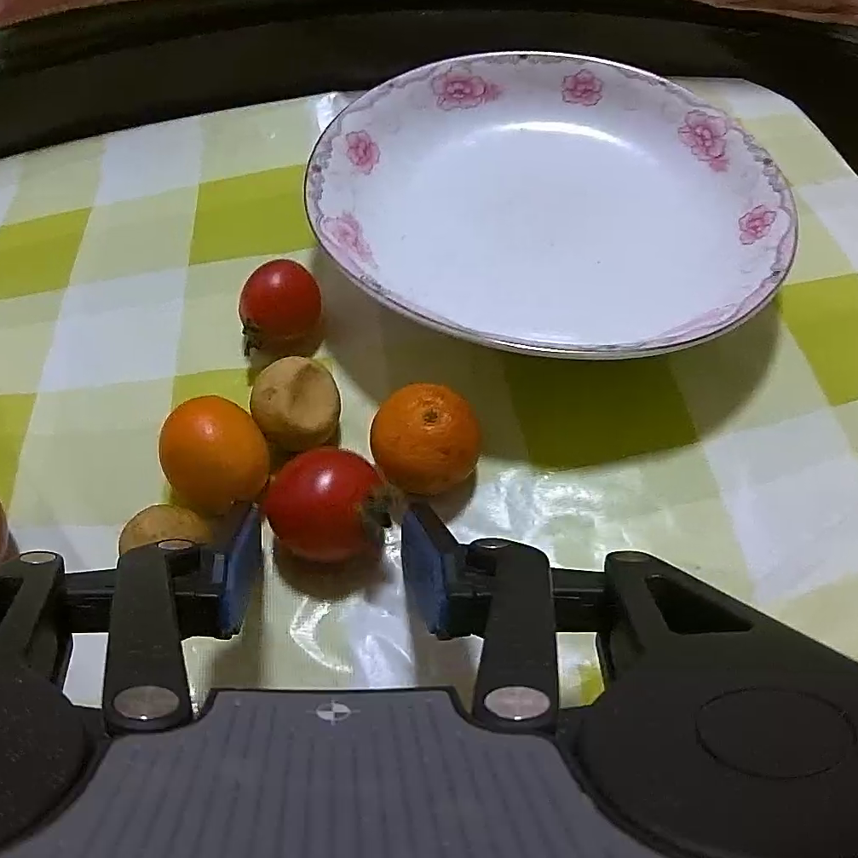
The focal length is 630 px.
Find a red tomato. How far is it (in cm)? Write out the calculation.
Position in the image: (325, 503)
Opposite edges: (306, 452), (351, 557)
Size in the image = √((351 − 306)² + (557 − 452)²) = 114 px
True size ≈ 3.0 cm
Distance from the camera = focal length × true size / size in the image = 630 × 3.0 / 114 = 16.6 cm
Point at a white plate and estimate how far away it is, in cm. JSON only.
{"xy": [538, 203], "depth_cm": 23.9}
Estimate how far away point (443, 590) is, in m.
0.098
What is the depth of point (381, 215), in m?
0.241
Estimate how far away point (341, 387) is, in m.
0.207
